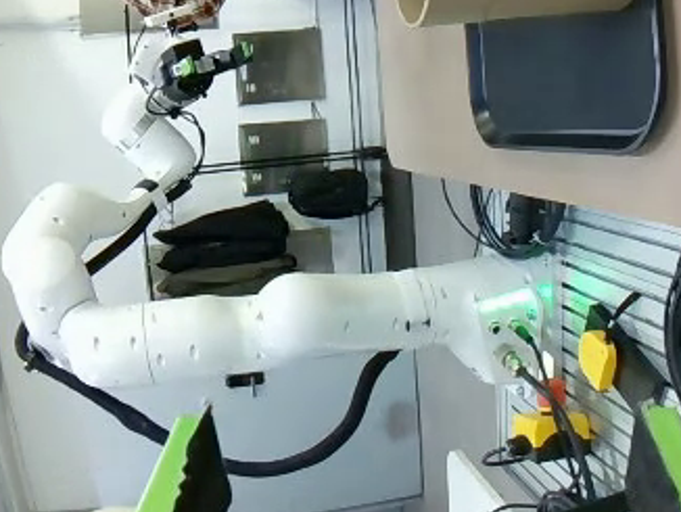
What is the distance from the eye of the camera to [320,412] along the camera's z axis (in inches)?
165.88

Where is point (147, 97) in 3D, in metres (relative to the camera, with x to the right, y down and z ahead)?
(-0.317, -0.255, 1.188)

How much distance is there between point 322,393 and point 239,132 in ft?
5.197

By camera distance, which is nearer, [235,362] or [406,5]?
[406,5]

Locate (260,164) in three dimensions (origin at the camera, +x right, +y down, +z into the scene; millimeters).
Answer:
(-474, -532, 4384)

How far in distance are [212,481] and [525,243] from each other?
0.895 meters

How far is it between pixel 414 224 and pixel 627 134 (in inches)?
156.75

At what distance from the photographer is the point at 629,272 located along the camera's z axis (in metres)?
0.796

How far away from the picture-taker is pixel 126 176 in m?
4.325

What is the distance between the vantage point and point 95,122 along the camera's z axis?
13.955 feet

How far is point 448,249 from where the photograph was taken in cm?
379.7

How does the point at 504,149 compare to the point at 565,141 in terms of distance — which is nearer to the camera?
the point at 565,141

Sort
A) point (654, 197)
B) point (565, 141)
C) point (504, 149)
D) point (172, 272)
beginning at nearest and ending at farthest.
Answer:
point (654, 197) < point (565, 141) < point (504, 149) < point (172, 272)

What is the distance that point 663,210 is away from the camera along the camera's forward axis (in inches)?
19.16

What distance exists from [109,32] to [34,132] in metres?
0.735

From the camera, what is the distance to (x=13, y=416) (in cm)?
434.8

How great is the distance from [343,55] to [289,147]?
64.8 cm

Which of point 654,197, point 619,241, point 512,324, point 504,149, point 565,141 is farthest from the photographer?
point 512,324

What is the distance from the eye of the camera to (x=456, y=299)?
0.999m

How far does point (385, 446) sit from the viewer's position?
14.341ft

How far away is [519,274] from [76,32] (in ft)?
12.738

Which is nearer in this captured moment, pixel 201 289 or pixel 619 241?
pixel 619 241

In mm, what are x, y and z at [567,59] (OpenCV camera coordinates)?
(186, -162, 590)
